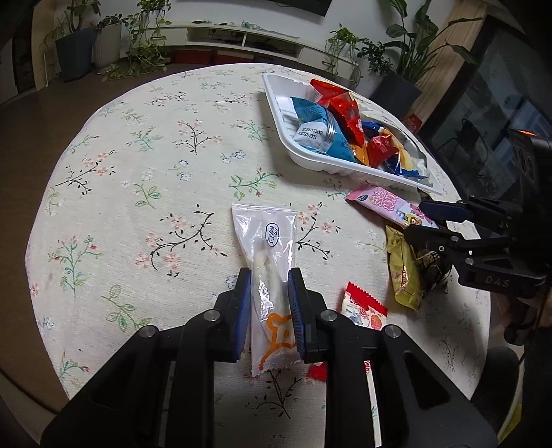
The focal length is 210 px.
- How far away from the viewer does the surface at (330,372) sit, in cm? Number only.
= 5.2
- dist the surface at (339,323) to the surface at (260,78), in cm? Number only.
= 39.2
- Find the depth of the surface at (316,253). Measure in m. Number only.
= 0.151
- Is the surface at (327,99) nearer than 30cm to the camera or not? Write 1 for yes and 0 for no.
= 1
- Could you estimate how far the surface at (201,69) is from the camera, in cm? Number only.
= 29.8
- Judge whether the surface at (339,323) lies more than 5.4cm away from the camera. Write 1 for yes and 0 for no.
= 1
